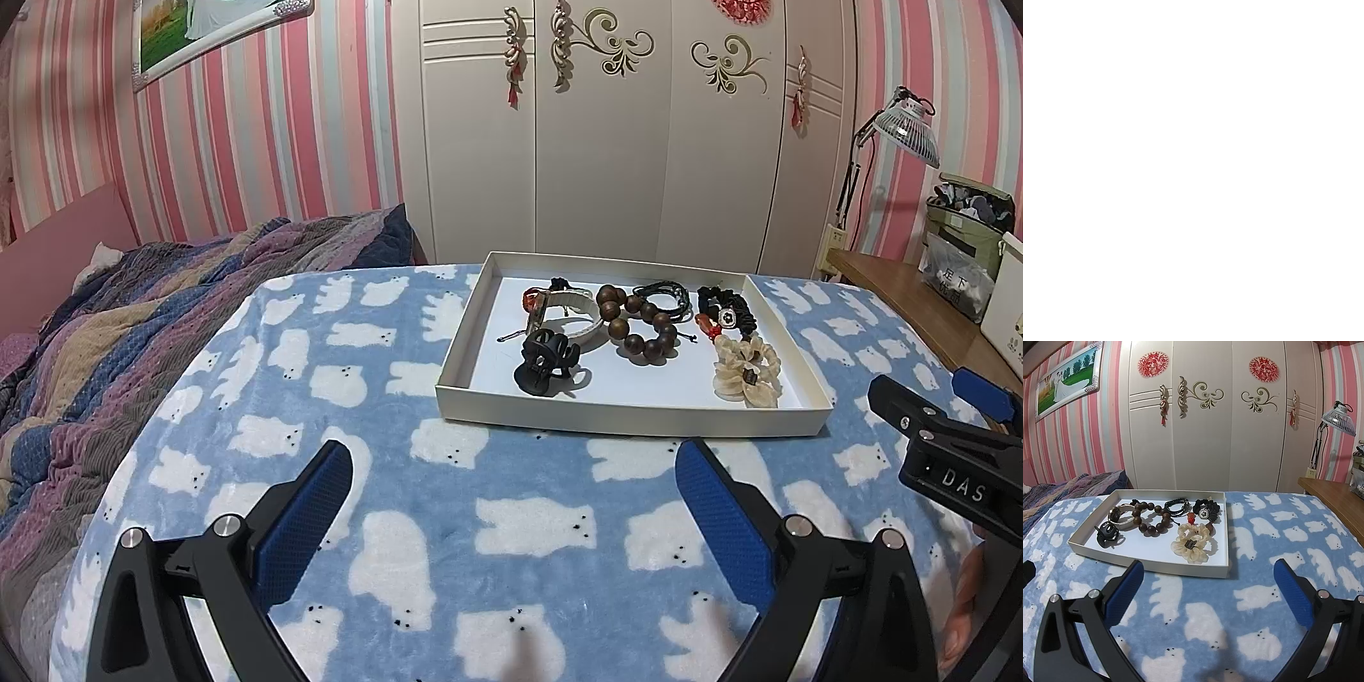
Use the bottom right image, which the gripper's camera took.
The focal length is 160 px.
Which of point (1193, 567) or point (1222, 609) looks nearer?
point (1222, 609)

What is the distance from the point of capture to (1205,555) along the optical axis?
0.274m

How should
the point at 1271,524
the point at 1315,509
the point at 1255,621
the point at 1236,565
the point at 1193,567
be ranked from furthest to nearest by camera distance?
1. the point at 1315,509
2. the point at 1271,524
3. the point at 1236,565
4. the point at 1193,567
5. the point at 1255,621

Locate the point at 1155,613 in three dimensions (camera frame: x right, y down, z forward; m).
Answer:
(-0.056, 0.142, 0.190)

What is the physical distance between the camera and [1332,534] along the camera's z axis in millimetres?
288

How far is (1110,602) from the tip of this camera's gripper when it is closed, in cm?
8.5

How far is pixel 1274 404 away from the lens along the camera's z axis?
0.826 m

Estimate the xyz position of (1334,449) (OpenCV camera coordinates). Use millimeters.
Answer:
(1080, -493, 817)

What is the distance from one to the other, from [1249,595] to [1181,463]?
3.364ft

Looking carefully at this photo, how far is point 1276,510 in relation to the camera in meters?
0.386

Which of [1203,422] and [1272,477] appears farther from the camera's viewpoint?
[1272,477]

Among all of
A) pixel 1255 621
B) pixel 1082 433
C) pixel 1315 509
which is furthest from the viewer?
pixel 1082 433

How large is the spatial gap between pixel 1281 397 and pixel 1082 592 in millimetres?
1355

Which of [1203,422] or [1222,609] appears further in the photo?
[1203,422]

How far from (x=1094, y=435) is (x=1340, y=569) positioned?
5.781 ft

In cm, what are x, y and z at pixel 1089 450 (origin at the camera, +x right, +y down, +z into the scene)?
(-104.6, -59.7, 126.8)

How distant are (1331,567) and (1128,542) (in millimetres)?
418

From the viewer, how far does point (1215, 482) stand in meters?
1.176

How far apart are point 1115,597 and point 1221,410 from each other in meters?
1.103

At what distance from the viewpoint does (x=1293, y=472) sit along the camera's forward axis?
1.085m

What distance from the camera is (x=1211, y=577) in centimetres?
24.1

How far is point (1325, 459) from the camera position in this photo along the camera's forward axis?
92.6 cm

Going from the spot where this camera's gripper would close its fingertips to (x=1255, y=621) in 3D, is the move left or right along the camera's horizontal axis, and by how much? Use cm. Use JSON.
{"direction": "right", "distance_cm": 6.9}

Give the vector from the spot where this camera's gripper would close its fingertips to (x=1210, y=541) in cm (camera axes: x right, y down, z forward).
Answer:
(2.0, 2.1, 18.1)

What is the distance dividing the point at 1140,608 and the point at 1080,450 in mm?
1706

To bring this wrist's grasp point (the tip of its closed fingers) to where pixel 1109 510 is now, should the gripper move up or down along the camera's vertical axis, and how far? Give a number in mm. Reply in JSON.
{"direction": "up", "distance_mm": 43}

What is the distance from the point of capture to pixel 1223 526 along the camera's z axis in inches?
13.59
